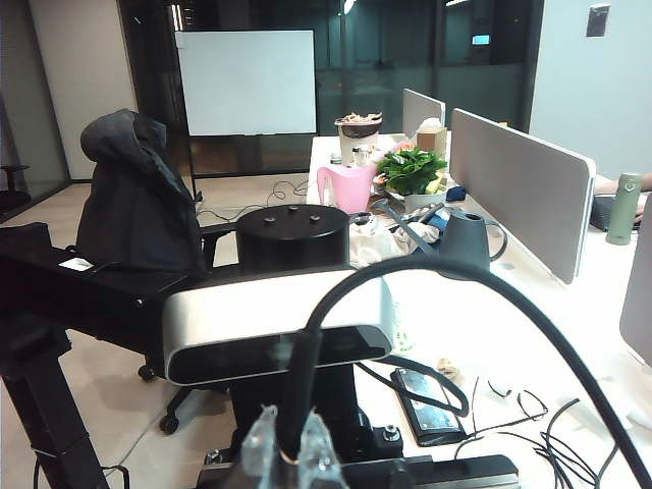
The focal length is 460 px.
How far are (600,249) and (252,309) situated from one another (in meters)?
1.561

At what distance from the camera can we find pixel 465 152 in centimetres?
195.2

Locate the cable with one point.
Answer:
(495, 282)

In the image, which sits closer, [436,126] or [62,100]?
[436,126]

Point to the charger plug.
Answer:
(297, 386)

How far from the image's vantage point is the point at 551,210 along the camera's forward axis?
124.3 centimetres

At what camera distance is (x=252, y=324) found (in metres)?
0.139

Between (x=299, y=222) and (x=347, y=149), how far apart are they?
2103 millimetres

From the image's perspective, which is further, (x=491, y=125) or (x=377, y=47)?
(x=377, y=47)

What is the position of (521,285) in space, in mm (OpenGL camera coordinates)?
(504, -114, -1240)

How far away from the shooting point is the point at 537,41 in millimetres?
3906

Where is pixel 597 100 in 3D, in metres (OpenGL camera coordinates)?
(2.002, 1.075, -3.510)

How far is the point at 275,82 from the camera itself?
144.70 inches

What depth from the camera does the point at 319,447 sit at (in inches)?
3.34

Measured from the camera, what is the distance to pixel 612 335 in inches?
39.86

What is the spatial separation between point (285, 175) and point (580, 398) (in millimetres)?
4153

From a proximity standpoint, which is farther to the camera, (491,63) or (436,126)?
(491,63)

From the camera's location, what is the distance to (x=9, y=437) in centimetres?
179.9

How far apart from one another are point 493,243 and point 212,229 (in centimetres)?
121.7
